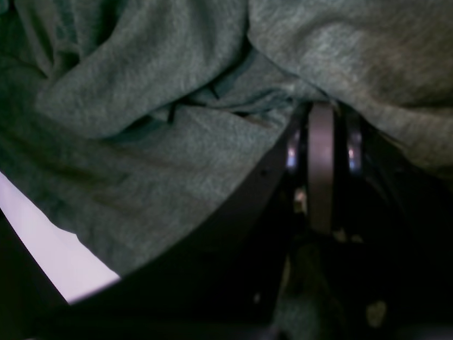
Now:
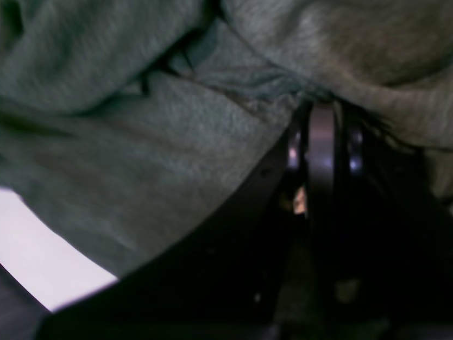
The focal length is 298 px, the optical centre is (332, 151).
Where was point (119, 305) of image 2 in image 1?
on the gripper
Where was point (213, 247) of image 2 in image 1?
on the gripper
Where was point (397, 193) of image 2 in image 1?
on the gripper
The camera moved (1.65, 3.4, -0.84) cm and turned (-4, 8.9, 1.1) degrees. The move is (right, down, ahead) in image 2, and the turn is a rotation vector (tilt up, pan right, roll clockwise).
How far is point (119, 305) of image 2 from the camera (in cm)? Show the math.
Same point in image 1: it moves with the camera, so can't triangulate
Depth by eye ≈ 4.6 cm
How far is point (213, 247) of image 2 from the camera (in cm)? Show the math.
Same point in image 1: it moves with the camera, so can't triangulate
Depth by eye ≈ 5.8 cm
